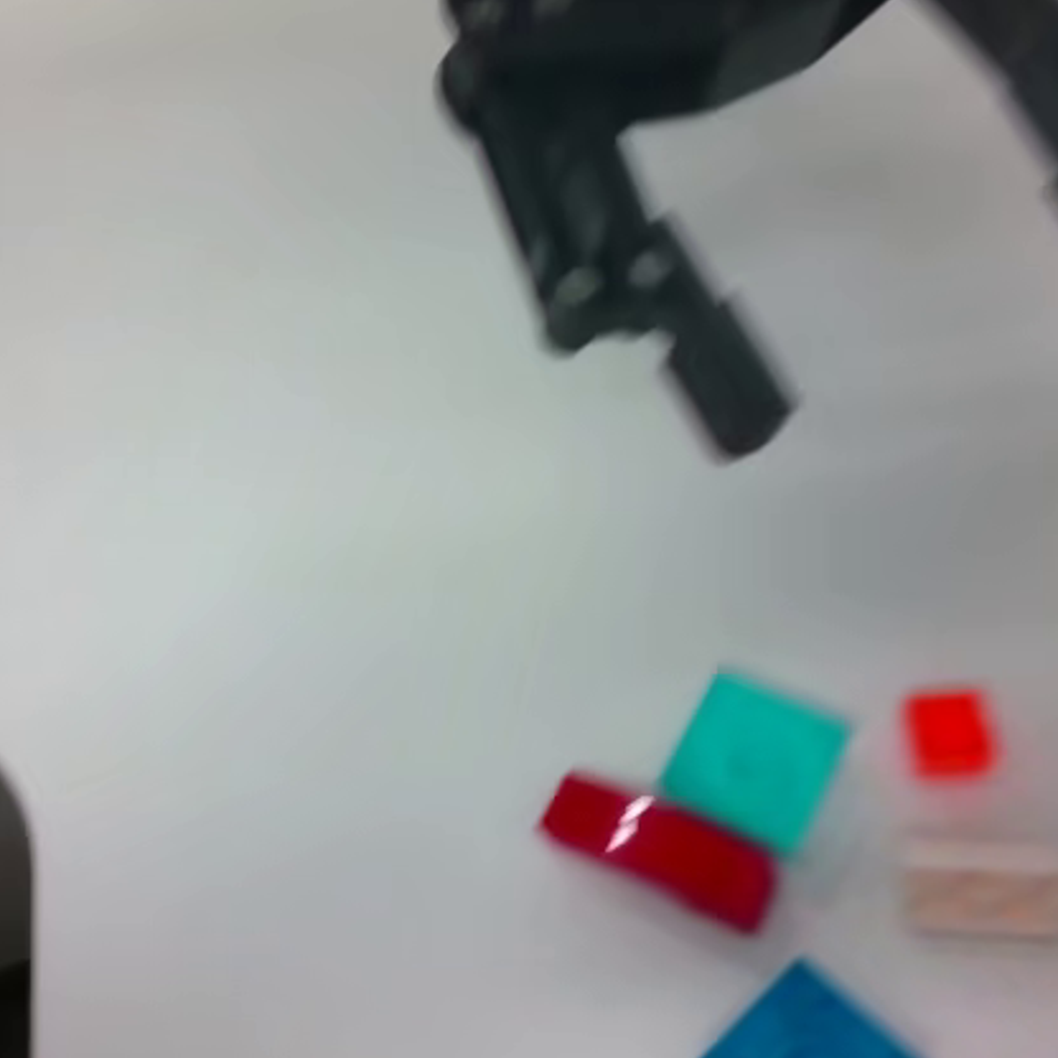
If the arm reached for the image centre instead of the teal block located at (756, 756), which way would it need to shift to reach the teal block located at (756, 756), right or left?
Right
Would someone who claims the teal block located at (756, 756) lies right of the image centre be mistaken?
No
